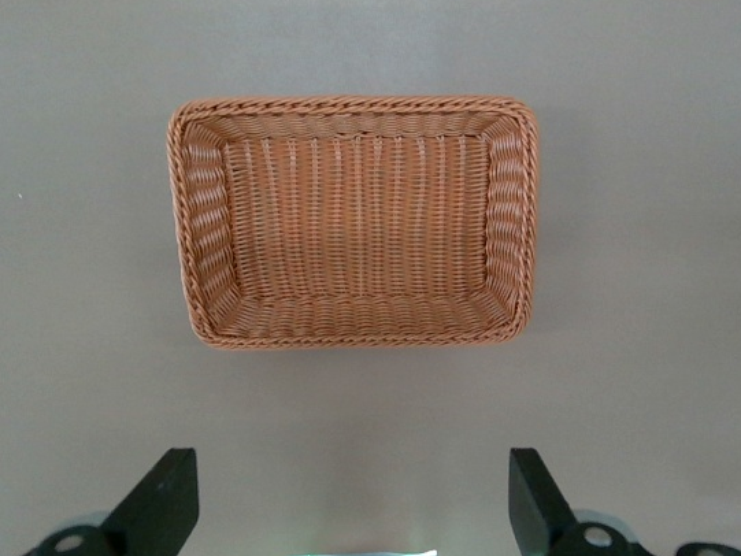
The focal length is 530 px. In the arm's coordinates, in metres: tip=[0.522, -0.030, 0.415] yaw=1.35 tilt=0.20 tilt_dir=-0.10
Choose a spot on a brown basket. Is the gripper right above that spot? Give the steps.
Brown basket: at (345, 219)
Going straight down, the gripper lands at: (367, 209)
Gap right in the image ≈ -0.024 m
Gap up in the image ≈ -0.012 m
Image right, in the arm's axes = (cos(yaw), sin(yaw)) = (cos(1.35), sin(1.35)) = (0.219, 0.976)
Image up, in the arm's axes = (-sin(yaw), cos(yaw)) = (-0.976, 0.219)
Move = gap right · image right + gap up · image up = -0.024 · (0.219, 0.976) + (-0.012) · (-0.976, 0.219) = (0.006, -0.026) m
Goal = tip + move = (0.522, -0.030) + (0.006, -0.026) = (0.528, -0.056) m
Distance to move = √(0.006² + (-0.026)²) = 0.027 m
Lined up (within 0.02 m)? 0.027 ≥ 0.02, so no
